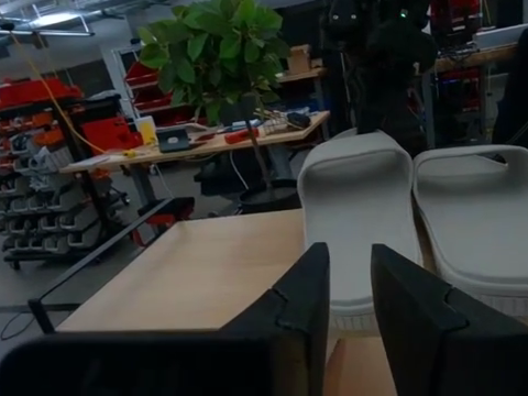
Question: What's the approach distance from the fingertips to the grey slide seen at (507,256)? No need to be exact.
Answer: The gripper's remaining advance to be level with the grey slide seen at (507,256) is 9 centimeters.

Question: Which way to the grey slide seen at (507,256) from the tool tip, left or right?
Answer: For alignment with the grey slide seen at (507,256), the direction of travel is right.

